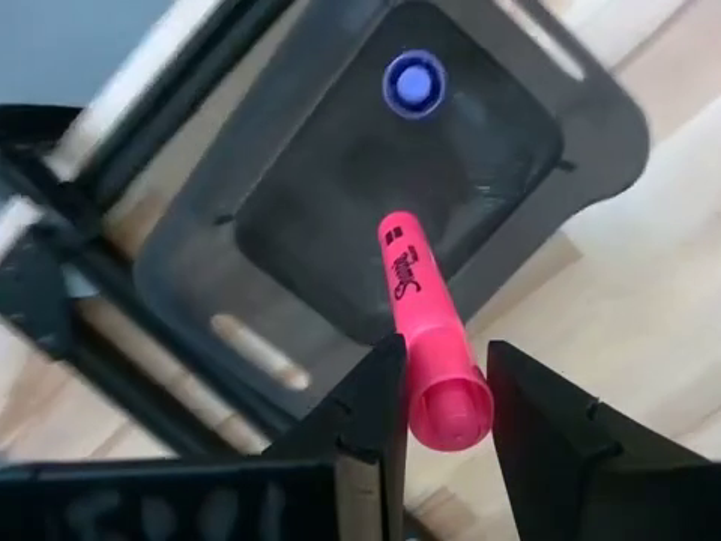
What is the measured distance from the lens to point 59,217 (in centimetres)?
27.1

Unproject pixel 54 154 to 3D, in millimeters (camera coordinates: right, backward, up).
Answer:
(-174, -296, 67)

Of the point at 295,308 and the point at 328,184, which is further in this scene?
the point at 295,308

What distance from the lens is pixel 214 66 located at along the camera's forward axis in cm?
25.2

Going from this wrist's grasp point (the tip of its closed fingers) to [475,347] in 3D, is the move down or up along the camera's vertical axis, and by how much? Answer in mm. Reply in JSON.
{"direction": "down", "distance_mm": 28}

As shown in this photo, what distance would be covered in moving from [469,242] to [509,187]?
0.039 meters

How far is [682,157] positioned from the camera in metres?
0.248

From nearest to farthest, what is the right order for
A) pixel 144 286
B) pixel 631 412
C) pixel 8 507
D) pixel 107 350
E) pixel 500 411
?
pixel 8 507 → pixel 500 411 → pixel 144 286 → pixel 631 412 → pixel 107 350

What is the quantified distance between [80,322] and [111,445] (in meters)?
0.095

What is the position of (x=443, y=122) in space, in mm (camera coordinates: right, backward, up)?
(46, -261, 80)

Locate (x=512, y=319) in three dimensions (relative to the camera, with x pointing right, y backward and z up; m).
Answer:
(0.093, -0.289, -0.030)

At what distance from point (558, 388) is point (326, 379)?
0.252 m

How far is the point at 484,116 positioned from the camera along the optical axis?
0.844 feet

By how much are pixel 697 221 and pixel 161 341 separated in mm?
320

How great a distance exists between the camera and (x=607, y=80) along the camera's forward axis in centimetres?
17.3

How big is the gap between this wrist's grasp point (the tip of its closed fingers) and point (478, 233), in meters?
0.180

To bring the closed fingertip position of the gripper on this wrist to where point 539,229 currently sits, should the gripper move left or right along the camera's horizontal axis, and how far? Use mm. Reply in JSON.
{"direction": "right", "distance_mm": 82}

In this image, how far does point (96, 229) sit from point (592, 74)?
25.8 cm

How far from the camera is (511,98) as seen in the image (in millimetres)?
253

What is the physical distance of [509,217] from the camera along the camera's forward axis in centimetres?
27.1

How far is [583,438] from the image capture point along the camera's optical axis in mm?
62

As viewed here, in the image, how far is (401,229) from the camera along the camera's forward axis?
18.0cm

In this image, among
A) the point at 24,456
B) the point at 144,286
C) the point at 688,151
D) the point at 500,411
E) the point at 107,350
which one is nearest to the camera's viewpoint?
the point at 500,411

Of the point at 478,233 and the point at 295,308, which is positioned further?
the point at 295,308

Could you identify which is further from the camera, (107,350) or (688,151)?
(107,350)

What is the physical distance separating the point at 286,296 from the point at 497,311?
0.130m

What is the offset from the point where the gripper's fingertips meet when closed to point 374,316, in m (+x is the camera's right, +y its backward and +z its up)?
(-0.012, -0.193, -0.008)
